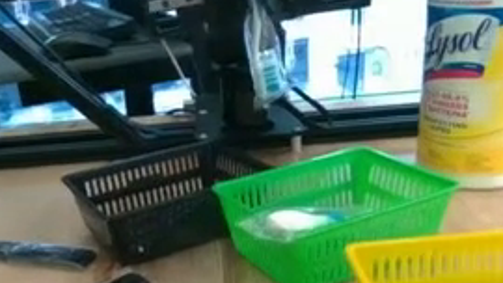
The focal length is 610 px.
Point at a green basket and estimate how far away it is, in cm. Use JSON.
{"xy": [354, 177], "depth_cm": 53.4}
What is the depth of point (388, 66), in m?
3.020
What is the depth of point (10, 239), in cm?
55.4
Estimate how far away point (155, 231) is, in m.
0.485
